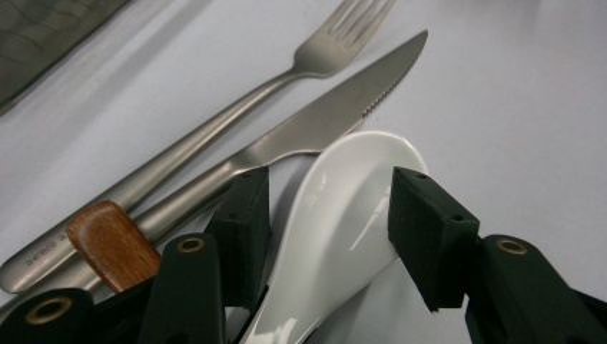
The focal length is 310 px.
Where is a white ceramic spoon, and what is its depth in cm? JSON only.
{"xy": [335, 251], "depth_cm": 9.4}
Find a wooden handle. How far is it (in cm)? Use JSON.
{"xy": [110, 242], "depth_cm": 9.1}
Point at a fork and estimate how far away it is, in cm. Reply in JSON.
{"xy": [334, 45], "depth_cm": 15.2}
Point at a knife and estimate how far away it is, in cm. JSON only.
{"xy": [329, 118], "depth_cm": 13.2}
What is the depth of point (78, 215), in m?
0.093
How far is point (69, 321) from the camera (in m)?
0.050
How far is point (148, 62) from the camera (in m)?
0.138
